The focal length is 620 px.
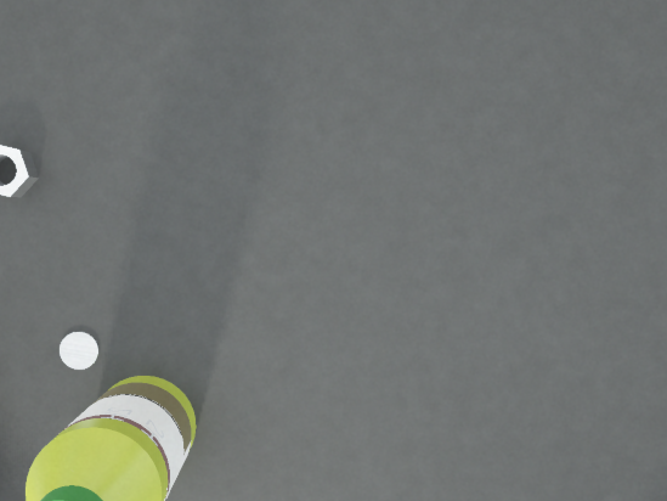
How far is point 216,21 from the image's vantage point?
13.65 inches

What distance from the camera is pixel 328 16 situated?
35.0 cm

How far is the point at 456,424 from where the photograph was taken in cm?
36.6

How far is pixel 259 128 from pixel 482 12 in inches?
5.56

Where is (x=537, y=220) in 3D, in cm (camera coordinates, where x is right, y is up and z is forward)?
(11.8, 1.7, 36.2)

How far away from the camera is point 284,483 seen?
0.36 m

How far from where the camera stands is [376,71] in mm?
353

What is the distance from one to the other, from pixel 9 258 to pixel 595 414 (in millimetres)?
351

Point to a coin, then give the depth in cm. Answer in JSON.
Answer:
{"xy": [79, 350], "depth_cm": 35.1}

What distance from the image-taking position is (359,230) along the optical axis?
0.36 meters

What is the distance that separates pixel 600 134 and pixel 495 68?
7.2cm

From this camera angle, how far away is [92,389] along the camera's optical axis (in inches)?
13.96

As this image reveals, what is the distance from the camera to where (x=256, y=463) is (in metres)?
0.36

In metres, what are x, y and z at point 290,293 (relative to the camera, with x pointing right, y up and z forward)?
(-0.024, -0.025, 0.357)

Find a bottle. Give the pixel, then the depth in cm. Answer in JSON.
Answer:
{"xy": [108, 471], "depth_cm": 25.4}

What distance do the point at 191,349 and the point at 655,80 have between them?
307 millimetres
